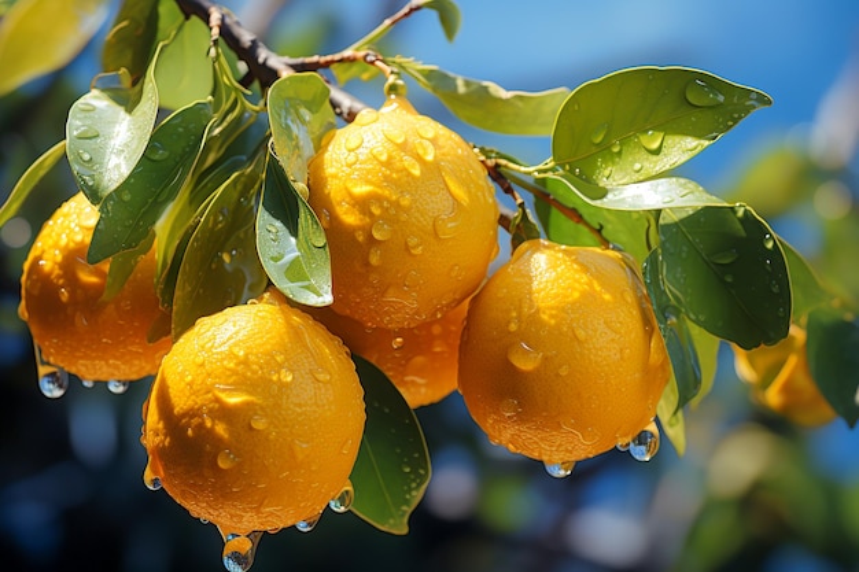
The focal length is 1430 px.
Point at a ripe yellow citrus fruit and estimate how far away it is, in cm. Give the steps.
Pixel: (254, 417)
Opposite edges: (213, 521), (295, 310)
Apparent size = √((295 − 213)² + (521 − 310)²) = 226 px
True size ≈ 6.5 cm
Depth = focal length × true size ÷ apparent size = 1430 × 6.5 ÷ 226 = 41.1 cm
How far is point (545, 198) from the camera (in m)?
0.49
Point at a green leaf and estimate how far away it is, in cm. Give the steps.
Pixel: (645, 122)
Opposite edges: (552, 147), (766, 95)
Apparent size = √((766 − 552)² + (147 − 95)²) = 220 px
True size ≈ 6.8 cm
Depth = focal length × true size ÷ apparent size = 1430 × 6.8 ÷ 220 = 44.2 cm
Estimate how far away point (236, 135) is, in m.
0.48
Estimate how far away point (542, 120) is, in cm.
52.2
